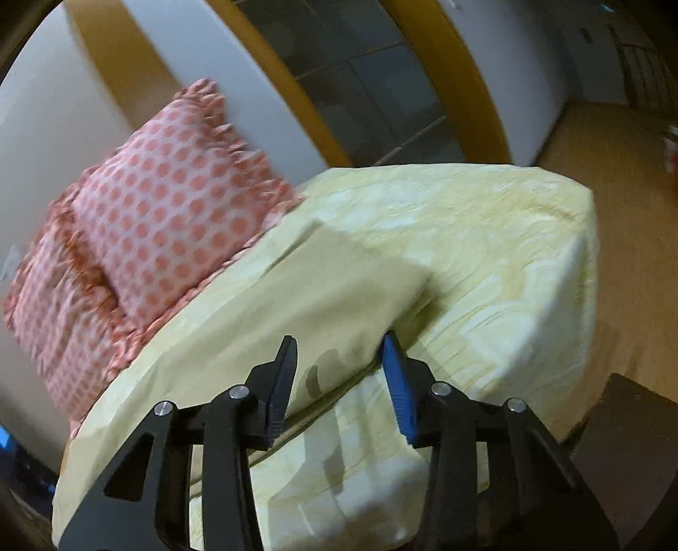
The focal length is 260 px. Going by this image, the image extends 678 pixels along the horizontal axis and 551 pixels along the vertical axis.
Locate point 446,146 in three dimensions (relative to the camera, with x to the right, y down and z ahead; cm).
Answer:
(52.6, -62.5, 108.6)

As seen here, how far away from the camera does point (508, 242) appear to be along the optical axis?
12.8 centimetres

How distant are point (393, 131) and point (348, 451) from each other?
111.2 cm

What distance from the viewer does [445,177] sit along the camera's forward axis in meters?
0.210

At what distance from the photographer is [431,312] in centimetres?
13.2

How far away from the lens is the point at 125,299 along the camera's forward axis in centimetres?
39.3

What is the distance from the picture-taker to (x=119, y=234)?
1.153 feet

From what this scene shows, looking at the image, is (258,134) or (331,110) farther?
(331,110)

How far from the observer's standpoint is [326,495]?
0.085 metres

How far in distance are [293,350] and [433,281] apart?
0.287 ft

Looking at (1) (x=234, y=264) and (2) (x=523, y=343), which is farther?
(1) (x=234, y=264)

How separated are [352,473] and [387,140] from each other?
3.597 ft

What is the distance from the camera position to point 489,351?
3.85 inches

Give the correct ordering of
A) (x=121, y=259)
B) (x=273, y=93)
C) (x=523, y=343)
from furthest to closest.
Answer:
(x=273, y=93)
(x=121, y=259)
(x=523, y=343)

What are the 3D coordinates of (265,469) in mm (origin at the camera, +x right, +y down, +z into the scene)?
(-39, 104, 109)

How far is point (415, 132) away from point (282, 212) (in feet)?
2.929

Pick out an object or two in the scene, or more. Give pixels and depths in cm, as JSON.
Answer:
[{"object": "pale yellow sheet", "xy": [499, 237], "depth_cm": 13.4}]

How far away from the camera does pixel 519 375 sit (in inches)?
3.33
